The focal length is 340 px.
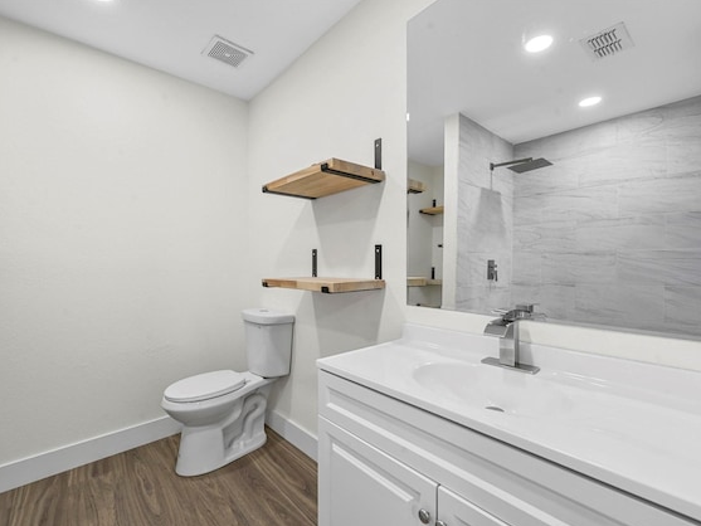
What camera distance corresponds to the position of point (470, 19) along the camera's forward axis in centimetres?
126

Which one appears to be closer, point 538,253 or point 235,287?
point 538,253

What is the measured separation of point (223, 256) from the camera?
2.55 meters

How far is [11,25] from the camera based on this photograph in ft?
6.01

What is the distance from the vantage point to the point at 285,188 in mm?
1787

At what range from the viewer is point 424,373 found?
1.12 m

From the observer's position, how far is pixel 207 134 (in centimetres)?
248

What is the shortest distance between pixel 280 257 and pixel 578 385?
1813mm

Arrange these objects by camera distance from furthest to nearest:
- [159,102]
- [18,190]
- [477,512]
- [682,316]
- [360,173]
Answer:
[159,102], [18,190], [360,173], [682,316], [477,512]

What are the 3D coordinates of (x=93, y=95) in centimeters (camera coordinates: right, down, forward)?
(-151, -99, 206)

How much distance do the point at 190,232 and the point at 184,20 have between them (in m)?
1.23

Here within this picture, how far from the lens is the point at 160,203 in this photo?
7.50 feet

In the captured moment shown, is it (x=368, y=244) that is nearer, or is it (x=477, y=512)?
(x=477, y=512)

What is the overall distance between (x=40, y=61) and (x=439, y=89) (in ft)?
7.07

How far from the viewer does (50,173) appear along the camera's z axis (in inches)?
76.0

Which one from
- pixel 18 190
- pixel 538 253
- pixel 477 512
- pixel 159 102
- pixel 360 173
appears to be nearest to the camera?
pixel 477 512

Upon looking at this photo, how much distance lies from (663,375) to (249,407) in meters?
2.04

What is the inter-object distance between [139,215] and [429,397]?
84.9 inches

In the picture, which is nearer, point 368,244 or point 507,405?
point 507,405

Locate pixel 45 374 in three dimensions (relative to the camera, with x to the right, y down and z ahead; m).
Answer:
(-1.66, 0.61, 1.91)

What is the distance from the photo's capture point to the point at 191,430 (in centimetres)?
188

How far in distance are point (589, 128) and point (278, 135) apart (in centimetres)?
185

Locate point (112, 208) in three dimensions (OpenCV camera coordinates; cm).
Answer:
(-144, -33, 211)
